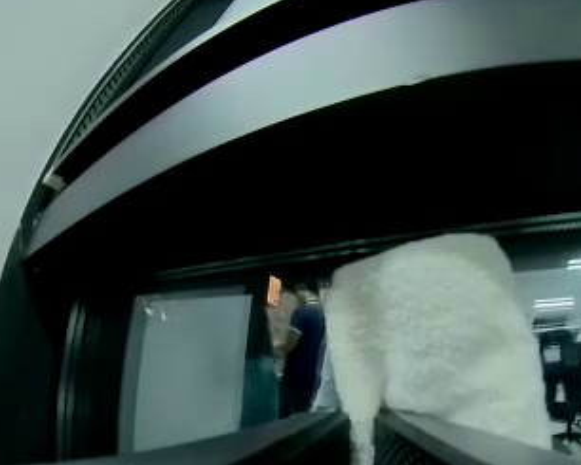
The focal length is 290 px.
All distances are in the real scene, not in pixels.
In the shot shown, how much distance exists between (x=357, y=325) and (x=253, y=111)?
94mm

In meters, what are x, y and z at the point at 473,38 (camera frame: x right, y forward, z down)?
(0.054, 0.072, -0.065)

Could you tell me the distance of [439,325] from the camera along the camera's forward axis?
0.281 ft

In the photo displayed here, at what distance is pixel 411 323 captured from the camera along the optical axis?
91 mm

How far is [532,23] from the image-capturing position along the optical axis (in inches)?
2.47

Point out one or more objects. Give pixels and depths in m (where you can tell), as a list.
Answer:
- cloth (431, 334): 0.086 m
- glass (196, 371)

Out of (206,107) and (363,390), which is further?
(206,107)

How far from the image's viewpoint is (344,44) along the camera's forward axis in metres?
0.10

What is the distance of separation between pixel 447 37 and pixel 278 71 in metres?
0.07

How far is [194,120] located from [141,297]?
353mm

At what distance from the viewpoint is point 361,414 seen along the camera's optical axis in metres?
0.09

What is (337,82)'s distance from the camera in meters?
0.09

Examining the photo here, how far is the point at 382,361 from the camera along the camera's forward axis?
0.314 feet

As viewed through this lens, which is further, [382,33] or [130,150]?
[130,150]

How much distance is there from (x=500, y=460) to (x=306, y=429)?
0.06 metres

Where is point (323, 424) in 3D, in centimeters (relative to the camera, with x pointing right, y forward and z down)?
(0.8, 8.3, 6.4)

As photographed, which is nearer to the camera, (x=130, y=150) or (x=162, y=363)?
(x=130, y=150)

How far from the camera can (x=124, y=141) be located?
209 millimetres
